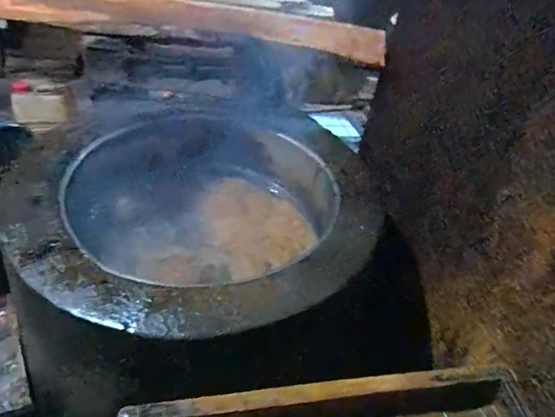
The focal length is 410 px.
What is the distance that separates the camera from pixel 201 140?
4.895 ft

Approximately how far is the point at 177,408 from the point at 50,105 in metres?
1.96

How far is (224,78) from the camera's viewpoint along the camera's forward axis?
1527 millimetres

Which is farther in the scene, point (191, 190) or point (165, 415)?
point (191, 190)

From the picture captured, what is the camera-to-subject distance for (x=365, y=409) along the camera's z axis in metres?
0.62

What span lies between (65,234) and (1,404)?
58.4 cm

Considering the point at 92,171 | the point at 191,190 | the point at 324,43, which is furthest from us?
the point at 324,43

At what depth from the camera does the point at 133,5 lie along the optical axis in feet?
4.89

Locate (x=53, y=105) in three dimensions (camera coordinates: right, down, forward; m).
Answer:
(-1.119, -0.514, 2.047)

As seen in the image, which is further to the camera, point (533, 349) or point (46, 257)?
point (46, 257)

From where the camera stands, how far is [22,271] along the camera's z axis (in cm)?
89.3

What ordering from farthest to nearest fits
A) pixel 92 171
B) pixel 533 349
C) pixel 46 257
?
pixel 92 171
pixel 46 257
pixel 533 349

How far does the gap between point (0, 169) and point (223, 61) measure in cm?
83.8

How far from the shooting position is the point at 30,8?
5.071ft

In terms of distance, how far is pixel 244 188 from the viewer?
4.909 feet

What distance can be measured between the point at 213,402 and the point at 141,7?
1.42 metres

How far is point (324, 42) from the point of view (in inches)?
64.89

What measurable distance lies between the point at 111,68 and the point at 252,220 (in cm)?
92.4

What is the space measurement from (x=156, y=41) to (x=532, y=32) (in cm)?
122.3

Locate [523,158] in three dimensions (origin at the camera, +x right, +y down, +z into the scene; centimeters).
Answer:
(57.8, -11.7, 97.3)

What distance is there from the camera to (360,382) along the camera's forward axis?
24.37 inches

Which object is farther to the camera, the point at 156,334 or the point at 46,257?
the point at 46,257

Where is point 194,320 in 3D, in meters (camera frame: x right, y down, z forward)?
(-0.172, 0.231, 0.839)
